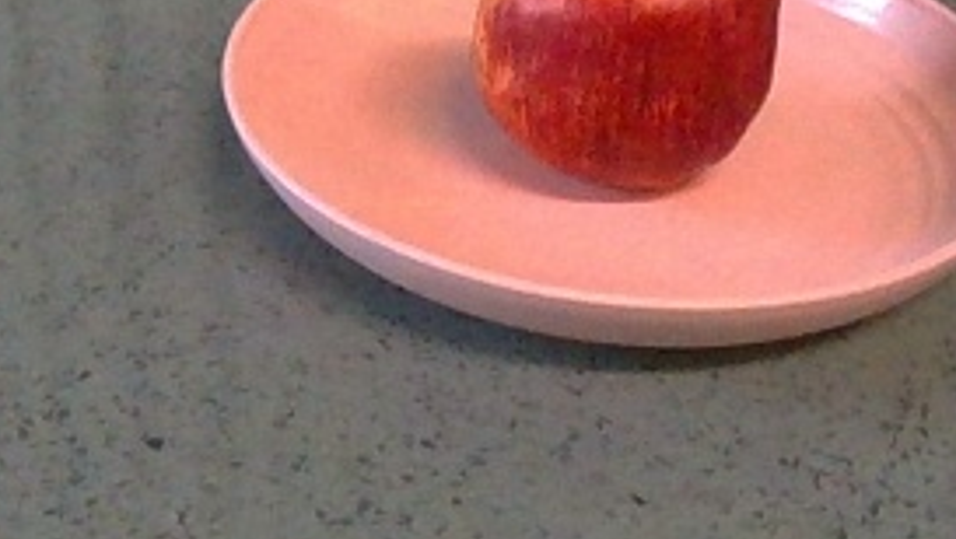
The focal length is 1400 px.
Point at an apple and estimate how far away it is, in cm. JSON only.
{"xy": [628, 5], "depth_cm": 29.8}
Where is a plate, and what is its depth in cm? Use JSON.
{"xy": [884, 162], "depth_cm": 34.8}
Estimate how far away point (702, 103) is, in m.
0.307
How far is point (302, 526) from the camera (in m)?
0.249
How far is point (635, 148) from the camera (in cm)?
31.3
